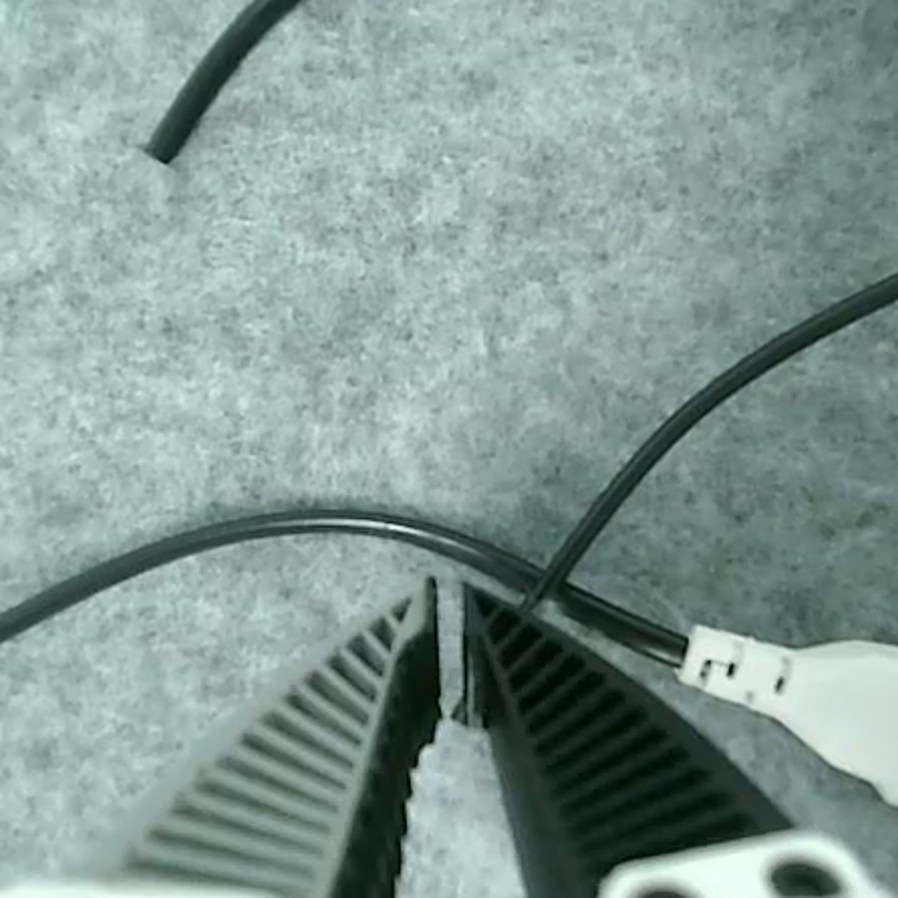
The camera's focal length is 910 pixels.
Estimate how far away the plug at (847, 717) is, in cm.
11.5
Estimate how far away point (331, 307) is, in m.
0.131
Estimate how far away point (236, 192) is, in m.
0.132
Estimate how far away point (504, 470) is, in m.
0.130
